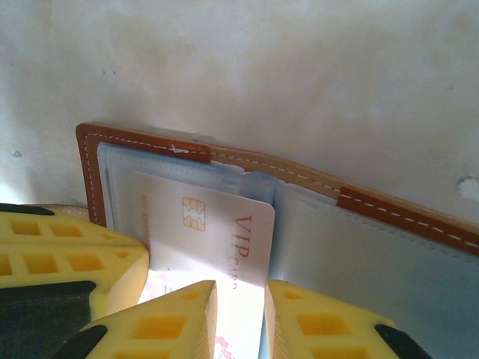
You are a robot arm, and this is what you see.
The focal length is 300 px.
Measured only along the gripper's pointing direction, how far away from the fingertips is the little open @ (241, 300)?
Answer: approximately 0.6 centimetres
